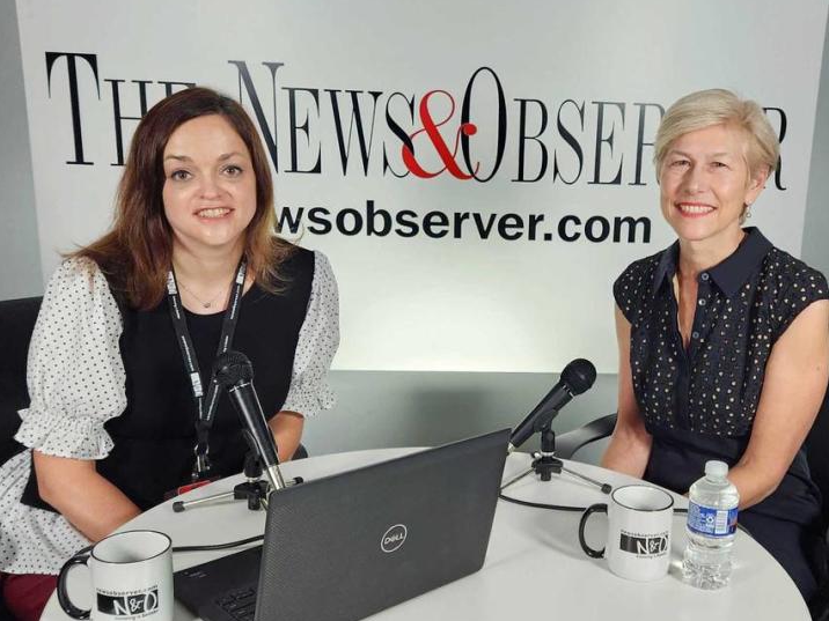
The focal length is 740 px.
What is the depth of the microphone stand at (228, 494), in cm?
143.8
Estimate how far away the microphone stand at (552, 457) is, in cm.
157.7
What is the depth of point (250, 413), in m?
1.167
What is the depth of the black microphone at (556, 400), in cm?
141.7
